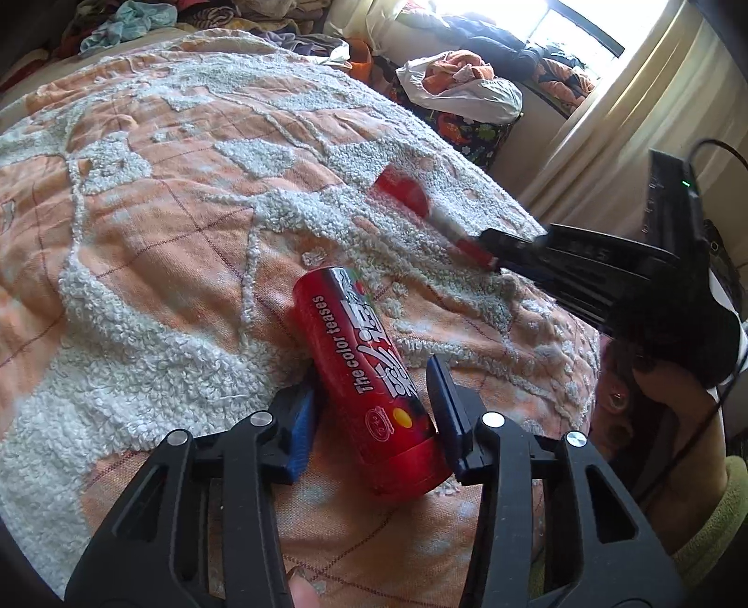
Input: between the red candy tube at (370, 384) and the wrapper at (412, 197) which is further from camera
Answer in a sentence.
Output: Checking the red candy tube at (370, 384) against the wrapper at (412, 197), the farther from the camera turns out to be the wrapper.
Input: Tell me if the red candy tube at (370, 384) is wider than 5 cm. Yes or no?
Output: no
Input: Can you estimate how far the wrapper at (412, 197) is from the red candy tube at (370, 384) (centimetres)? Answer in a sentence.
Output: Going straight from the red candy tube at (370, 384) to the wrapper at (412, 197) covers 12.6 cm.
